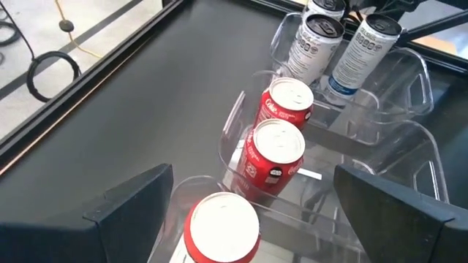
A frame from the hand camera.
How distant is the red coca-cola can at pixel [287, 101] from the gripper fingertips? Give it in centimeters. Answer in JSON.
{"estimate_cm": 18.4}
Where does the silver can at pixel [320, 31] sit, left or right, with respect to the gripper? Answer in JSON.
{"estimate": "right"}
How far ahead along the tool axis is the silver can at pixel [320, 31] from the TCP? Give it in centimeters. Answer in JSON.
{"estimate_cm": 24.1}
Tell me whether the silver can at pixel [320, 31] is above or below the gripper axis in the wrist view, and how far. Give it in centimeters. Answer in JSON. Count down as positive.
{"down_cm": -7.6}
